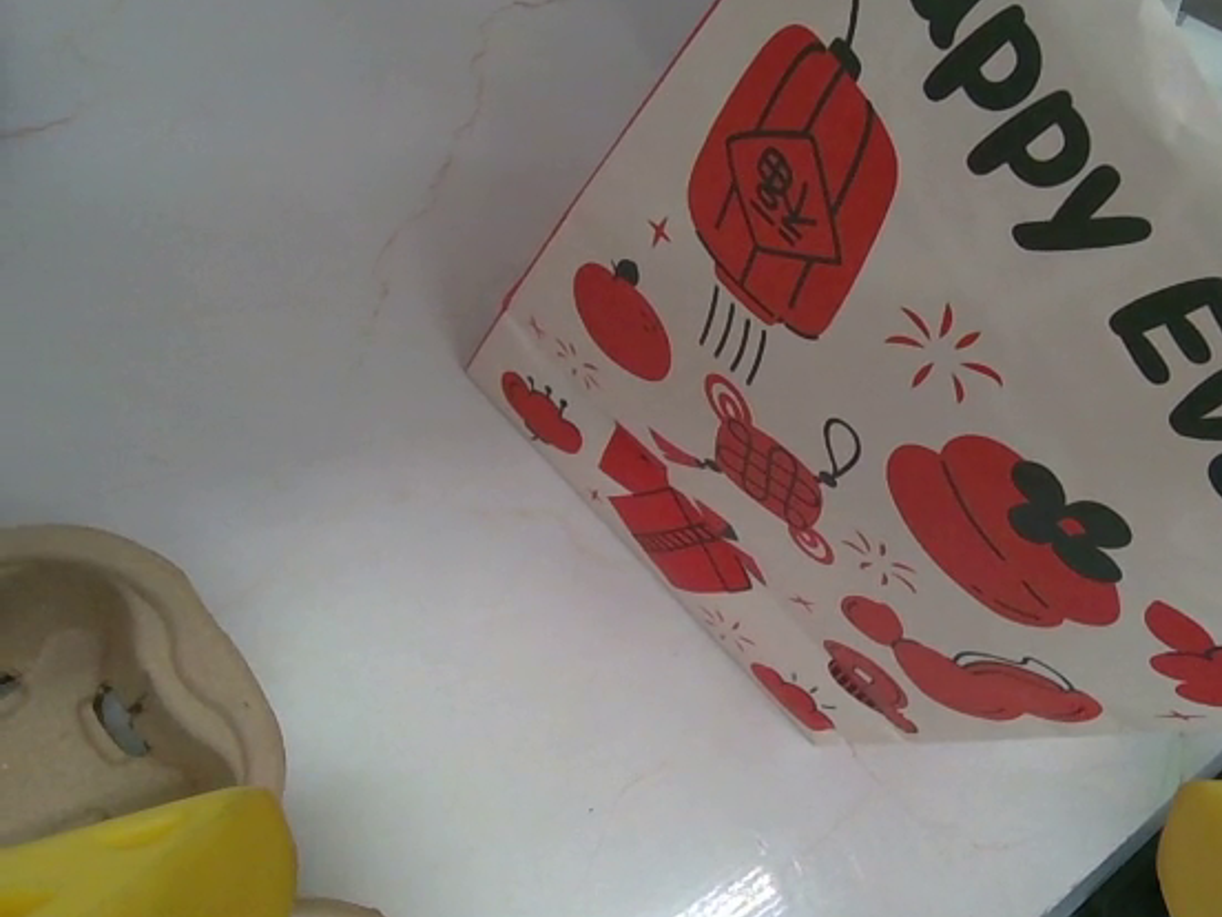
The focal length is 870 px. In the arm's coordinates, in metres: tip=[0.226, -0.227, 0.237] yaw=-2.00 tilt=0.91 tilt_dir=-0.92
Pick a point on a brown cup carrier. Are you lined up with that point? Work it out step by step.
Brown cup carrier: at (136, 707)
Going straight down, the gripper lands at: (367, 812)
Gap right in the picture ≈ -0.066 m
Gap up in the picture ≈ 0.027 m
Picture right, in the arm's axes = (cos(yaw), sin(yaw)) = (cos(-2.00), sin(-2.00)) = (-0.416, -0.909)
Picture up, in the arm's axes = (-sin(yaw), cos(yaw)) = (0.909, -0.416)
Move = gap right × picture right + gap up × picture up = -0.066 × (-0.416, -0.909) + 0.027 × (0.909, -0.416) = (0.052, 0.049) m
New position = tip + move = (0.226, -0.227) + (0.052, 0.049) = (0.278, -0.178) m
Length of the move = √(0.052² + 0.049²) = 0.071 m
Lined up (within 0.02 m)? 0.071 ≥ 0.02, so no
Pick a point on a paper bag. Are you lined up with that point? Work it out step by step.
Paper bag: at (926, 335)
Going straight down, the gripper lands at: (367, 812)
Gap right in the picture ≈ 0.065 m
Gap up in the picture ≈ 0.091 m
Picture right, in the arm's axes = (cos(yaw), sin(yaw)) = (cos(-2.00), sin(-2.00)) = (-0.416, -0.909)
Picture up, in the arm's axes = (-sin(yaw), cos(yaw)) = (0.909, -0.416)
Move = gap right × picture right + gap up × picture up = 0.065 × (-0.416, -0.909) + 0.091 × (0.909, -0.416) = (0.056, -0.097) m
New position = tip + move = (0.226, -0.227) + (0.056, -0.097) = (0.282, -0.324) m
Length of the move = √(0.056² + (-0.097)²) = 0.112 m
Lined up (within 0.02 m)? 0.112 ≥ 0.02, so no
